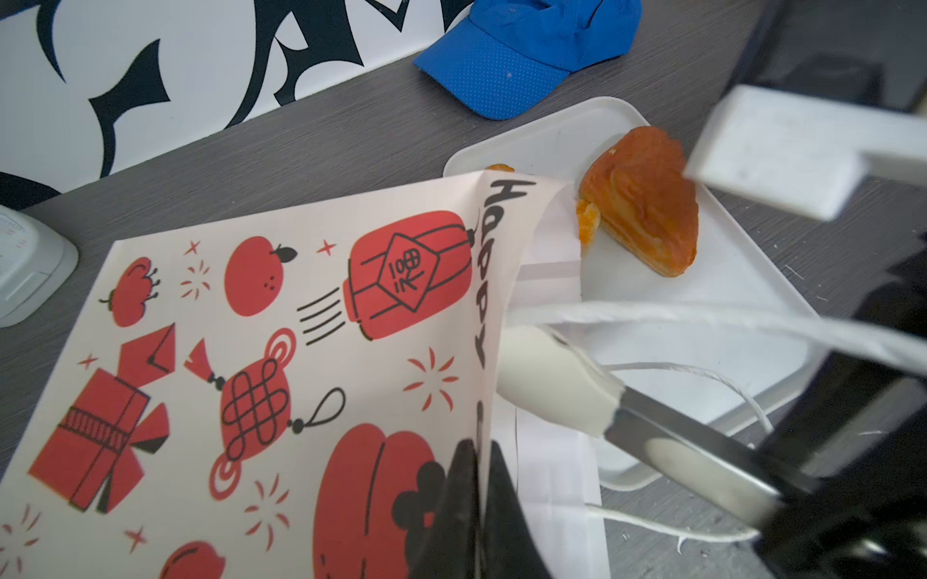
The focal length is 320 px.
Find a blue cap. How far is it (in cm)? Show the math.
Position in the image: (510, 53)
Endpoints: (415, 59), (604, 59)
Size in the image = 604 - 415 = 189 px
Real size ≈ 22.2 cm
Depth = focal length * real size / size in the image = 320 * 22.2 / 189 = 37.6 cm
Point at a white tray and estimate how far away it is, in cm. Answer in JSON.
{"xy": [552, 147], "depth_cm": 34.3}
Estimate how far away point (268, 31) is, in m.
0.364
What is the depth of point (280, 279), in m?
0.161
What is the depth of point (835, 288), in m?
0.273
